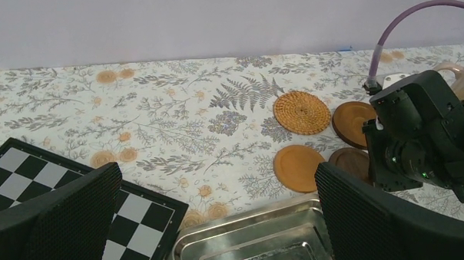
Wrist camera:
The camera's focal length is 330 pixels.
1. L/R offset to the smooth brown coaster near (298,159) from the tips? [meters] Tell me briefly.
Best guess: 0.125 metres to the right.
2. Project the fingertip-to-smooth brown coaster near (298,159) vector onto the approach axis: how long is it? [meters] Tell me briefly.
It's 0.229 metres.
